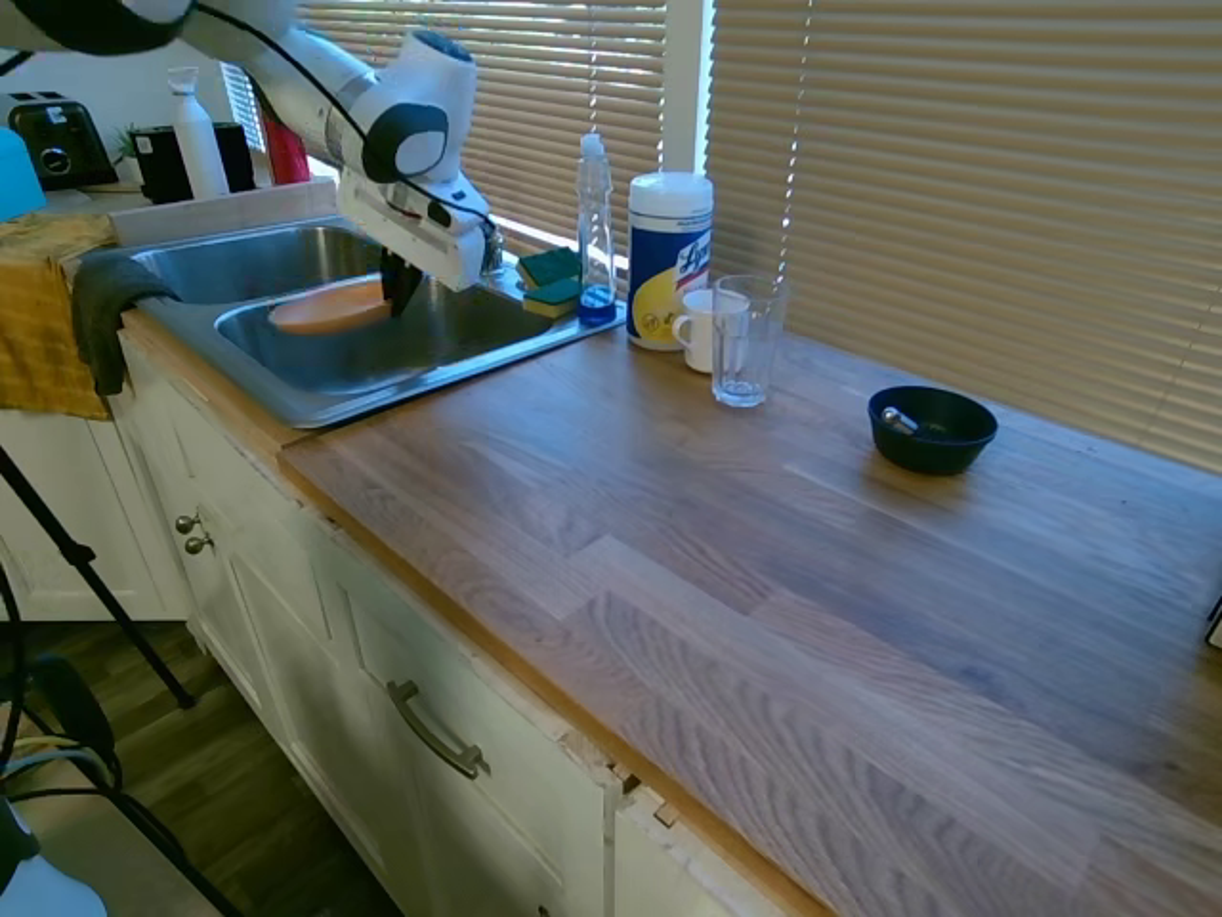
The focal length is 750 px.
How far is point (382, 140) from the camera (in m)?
0.702
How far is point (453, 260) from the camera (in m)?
0.875
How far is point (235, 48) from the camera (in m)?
0.514
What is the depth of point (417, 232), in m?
0.883
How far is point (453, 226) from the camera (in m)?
0.833
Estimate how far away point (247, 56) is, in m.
0.527
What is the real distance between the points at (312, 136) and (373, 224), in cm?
17.6
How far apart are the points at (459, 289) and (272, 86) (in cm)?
27.6
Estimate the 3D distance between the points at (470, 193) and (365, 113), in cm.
18.0
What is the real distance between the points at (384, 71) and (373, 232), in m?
0.229
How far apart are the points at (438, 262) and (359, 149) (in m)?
0.192
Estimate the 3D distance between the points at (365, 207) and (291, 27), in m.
0.382
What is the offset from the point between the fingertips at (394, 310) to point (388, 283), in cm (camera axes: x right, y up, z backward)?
0.3, 2.7, 3.4
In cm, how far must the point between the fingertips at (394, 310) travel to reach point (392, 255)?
8.5
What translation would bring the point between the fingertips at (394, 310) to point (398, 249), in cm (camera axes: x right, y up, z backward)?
2.8, 5.8, 8.1
